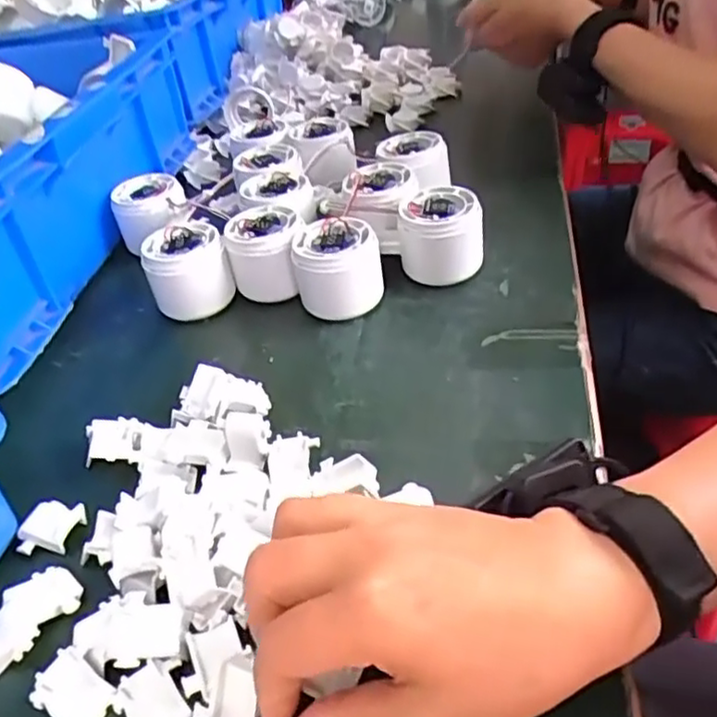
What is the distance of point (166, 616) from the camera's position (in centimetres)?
28.9

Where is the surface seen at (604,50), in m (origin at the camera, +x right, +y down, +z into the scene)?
(0.206, -0.258, 0.565)

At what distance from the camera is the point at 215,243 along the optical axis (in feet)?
1.55

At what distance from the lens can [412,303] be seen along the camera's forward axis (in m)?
0.47

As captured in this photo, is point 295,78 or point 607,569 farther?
point 295,78

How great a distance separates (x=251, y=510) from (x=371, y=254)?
19.6cm

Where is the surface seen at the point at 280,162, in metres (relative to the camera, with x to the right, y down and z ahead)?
(-0.064, -0.161, 0.556)

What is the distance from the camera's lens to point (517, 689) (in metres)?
0.21

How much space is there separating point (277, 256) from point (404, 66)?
44.3cm

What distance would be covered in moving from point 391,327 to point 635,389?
362mm

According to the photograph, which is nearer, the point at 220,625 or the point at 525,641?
the point at 525,641

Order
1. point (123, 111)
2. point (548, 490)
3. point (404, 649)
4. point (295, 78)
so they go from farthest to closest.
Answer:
1. point (295, 78)
2. point (123, 111)
3. point (548, 490)
4. point (404, 649)

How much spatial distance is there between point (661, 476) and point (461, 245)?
0.23m

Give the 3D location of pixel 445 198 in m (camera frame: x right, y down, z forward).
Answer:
(0.061, -0.111, 0.471)

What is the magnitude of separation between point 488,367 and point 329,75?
515 mm

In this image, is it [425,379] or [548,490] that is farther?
[425,379]

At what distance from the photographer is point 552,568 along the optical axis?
0.753ft

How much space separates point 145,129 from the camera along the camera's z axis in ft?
2.02

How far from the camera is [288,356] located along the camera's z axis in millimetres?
443

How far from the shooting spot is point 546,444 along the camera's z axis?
1.174ft

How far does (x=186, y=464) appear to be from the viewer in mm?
362

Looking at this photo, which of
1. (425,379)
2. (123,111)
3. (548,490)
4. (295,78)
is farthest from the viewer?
(295,78)

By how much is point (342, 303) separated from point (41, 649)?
10.22 inches
